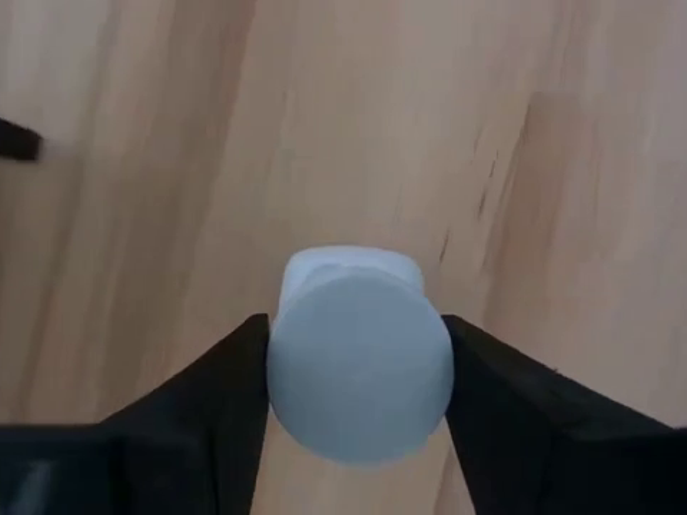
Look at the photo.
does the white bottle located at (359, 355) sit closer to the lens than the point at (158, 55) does Yes.
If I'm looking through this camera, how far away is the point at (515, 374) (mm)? ~77 millimetres.
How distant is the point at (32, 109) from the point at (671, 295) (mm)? ~259 millimetres.
